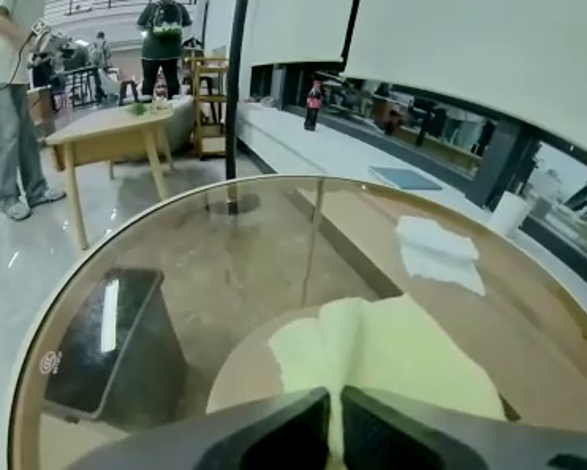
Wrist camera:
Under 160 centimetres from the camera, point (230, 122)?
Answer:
Yes.
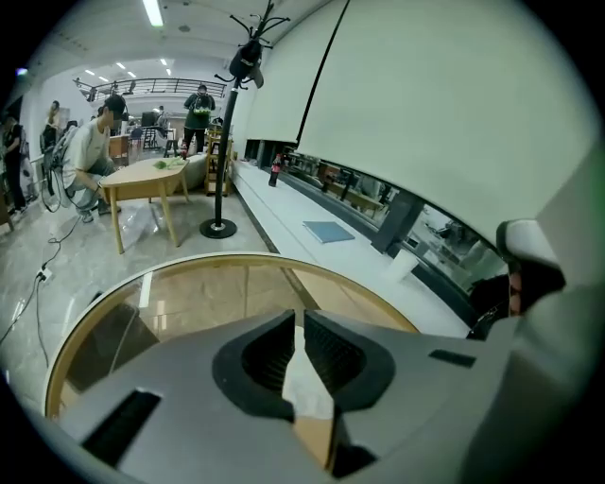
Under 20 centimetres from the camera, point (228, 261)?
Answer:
No.
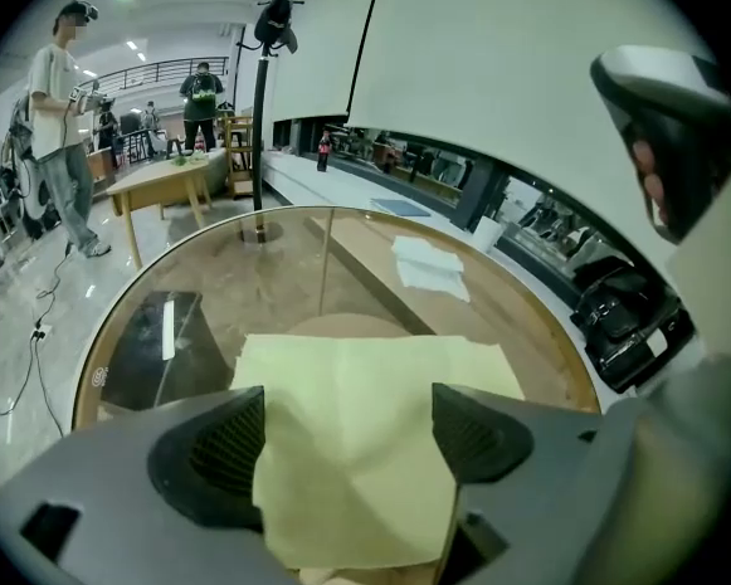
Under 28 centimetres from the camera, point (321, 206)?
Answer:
No.
